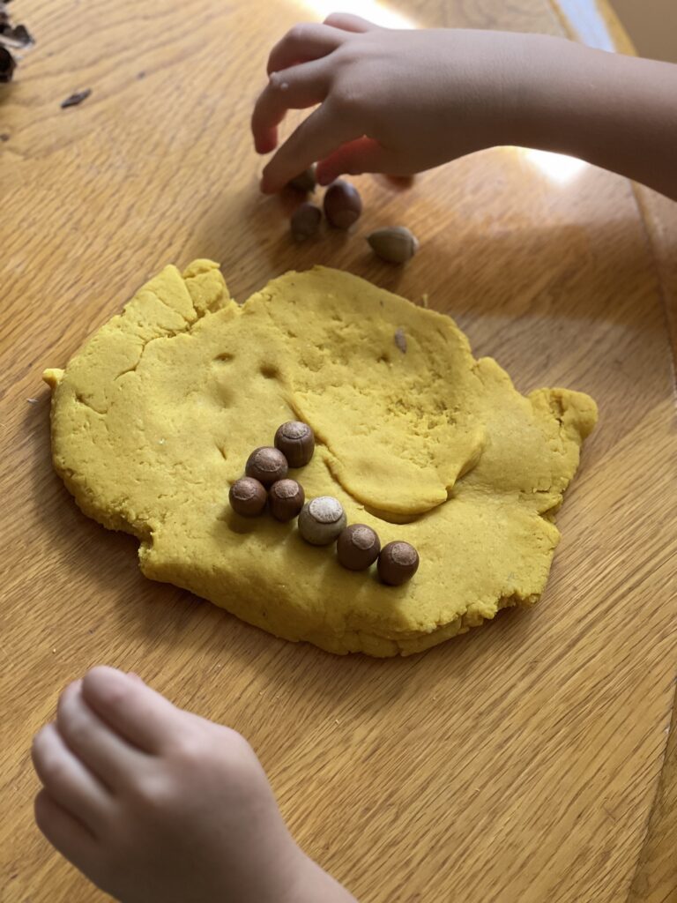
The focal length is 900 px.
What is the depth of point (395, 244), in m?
0.404
